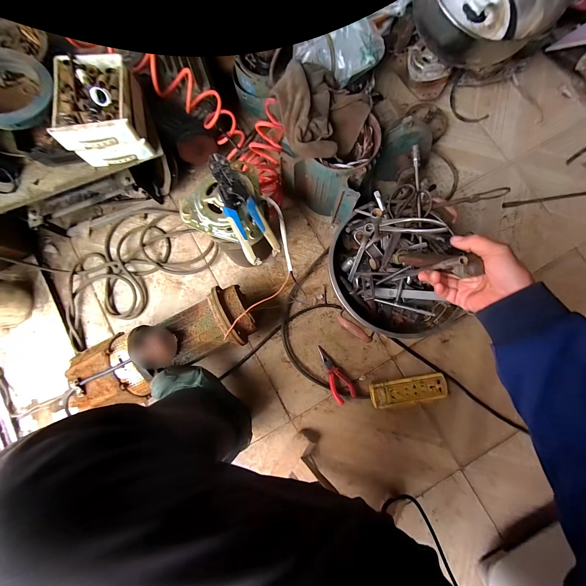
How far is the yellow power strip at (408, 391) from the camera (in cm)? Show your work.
Edge pixels: (370, 398), (448, 385)
Actual size across the line of sight ≈ 19.6 cm
Size in the image = sqrt((448 - 370)^2 + (398 - 385)^2) = 79 px
Focal length ≈ 260 px
Depth = focal length * actual size / size in the image = 260 * 19.6 / 79 = 64.5 cm
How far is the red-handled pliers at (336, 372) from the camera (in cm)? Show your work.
Edge pixels: (317, 347), (344, 401)
Actual size across the line of sight ≈ 15.2 cm
Size in the image = sqrt((344 - 317)^2 + (401 - 347)^2) = 60 px
Depth = focal length * actual size / size in the image = 260 * 15.2 / 60 = 65.9 cm
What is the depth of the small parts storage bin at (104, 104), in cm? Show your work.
Edge pixels: (46, 129), (147, 128)
Actual size across the line of sight ≈ 19.1 cm
Size in the image = sqrt((147 - 46)^2 + (129 - 128)^2) = 101 px
Depth = focal length * actual size / size in the image = 260 * 19.1 / 101 = 49.2 cm
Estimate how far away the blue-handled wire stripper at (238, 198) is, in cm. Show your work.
Edge pixels: (209, 160), (261, 262)
Actual size across the line of sight ≈ 19.9 cm
Size in the image = sqrt((261 - 209)^2 + (262 - 160)^2) = 114 px
Depth = focal length * actual size / size in the image = 260 * 19.9 / 114 = 45.4 cm
